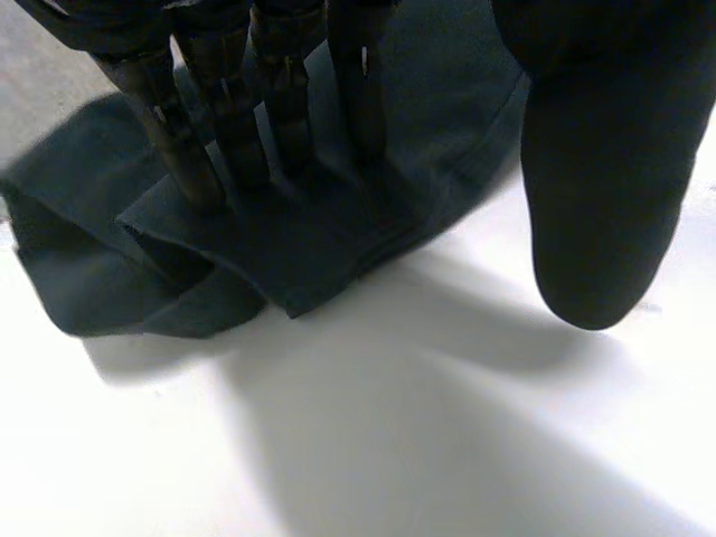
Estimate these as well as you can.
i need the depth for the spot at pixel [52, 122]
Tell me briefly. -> About 56.8cm.
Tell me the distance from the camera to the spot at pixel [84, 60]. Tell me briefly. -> Approximately 57.1cm.
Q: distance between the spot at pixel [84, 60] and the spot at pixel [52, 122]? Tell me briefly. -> I get 9.1cm.
